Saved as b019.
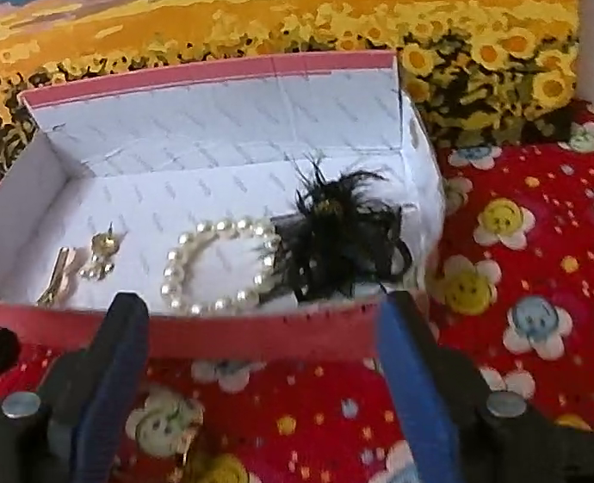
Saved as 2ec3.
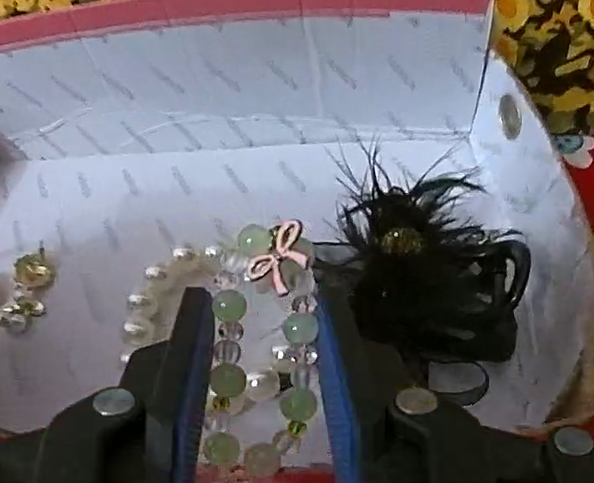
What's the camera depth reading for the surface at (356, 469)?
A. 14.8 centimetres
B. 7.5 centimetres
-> B
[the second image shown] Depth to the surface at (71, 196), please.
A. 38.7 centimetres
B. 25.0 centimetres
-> B
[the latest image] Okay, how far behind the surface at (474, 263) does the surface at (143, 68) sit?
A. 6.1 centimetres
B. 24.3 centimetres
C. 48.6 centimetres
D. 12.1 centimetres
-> A
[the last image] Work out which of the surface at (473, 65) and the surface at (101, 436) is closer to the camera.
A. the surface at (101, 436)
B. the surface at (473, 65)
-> A
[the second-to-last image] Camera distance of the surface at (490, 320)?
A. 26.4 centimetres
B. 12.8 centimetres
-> A
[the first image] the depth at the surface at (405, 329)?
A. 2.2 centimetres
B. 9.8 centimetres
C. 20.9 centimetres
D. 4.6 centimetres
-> B
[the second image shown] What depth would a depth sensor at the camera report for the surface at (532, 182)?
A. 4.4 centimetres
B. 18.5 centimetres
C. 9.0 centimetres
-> B
